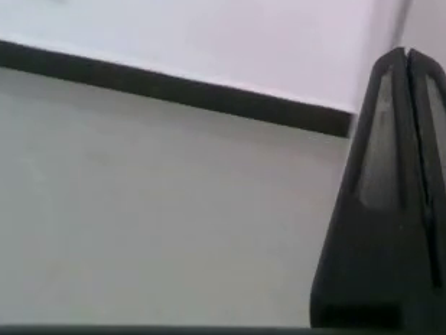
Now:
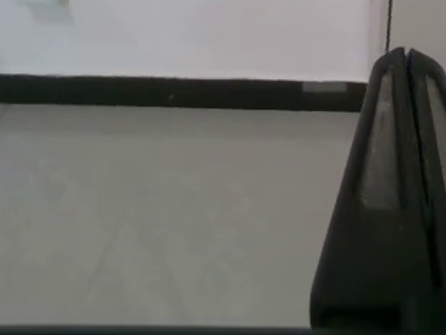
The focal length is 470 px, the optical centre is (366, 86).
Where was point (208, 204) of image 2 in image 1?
[174, 215]
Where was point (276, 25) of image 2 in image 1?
[272, 45]
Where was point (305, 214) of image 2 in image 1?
[266, 242]
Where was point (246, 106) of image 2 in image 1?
[229, 112]
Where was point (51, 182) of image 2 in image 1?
[23, 163]
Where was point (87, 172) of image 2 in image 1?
[60, 158]
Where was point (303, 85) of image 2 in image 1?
[289, 105]
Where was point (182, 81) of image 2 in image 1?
[169, 79]
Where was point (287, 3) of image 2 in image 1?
[287, 28]
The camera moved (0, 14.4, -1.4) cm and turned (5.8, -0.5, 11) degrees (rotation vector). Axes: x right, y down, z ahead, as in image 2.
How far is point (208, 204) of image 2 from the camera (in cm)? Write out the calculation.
Match in image 1: (174, 215)
Lens distortion: small
Without the rotation = (174, 215) rotated by (-5.8, 0.5, -11) degrees = (205, 303)
Parallax in y = 303 - 204 = 99 px
Pixels from centre = 303 - 86 = 217 px
Depth = (focal length * move down - pixels from centre * move ahead) / parallax = (470 * 14.4 - 217 * (-1.4)) / 99 = (6768 - (-303.8)) / 99 = 7071.8 / 99 = 71.4 cm
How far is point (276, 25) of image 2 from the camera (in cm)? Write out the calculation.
Match in image 1: (272, 45)
Lens distortion: small
Without the rotation = (272, 45) rotated by (-5.8, 0.5, -11) degrees = (275, 111)
Parallax in y = 111 - 25 = 86 px
Pixels from centre = 111 - 86 = 25 px
Depth = (focal length * move down - pixels from centre * move ahead) / parallax = (470 * 14.4 - 25 * (-1.4)) / 86 = (6768 - (-35)) / 86 = 6803 / 86 = 79.1 cm
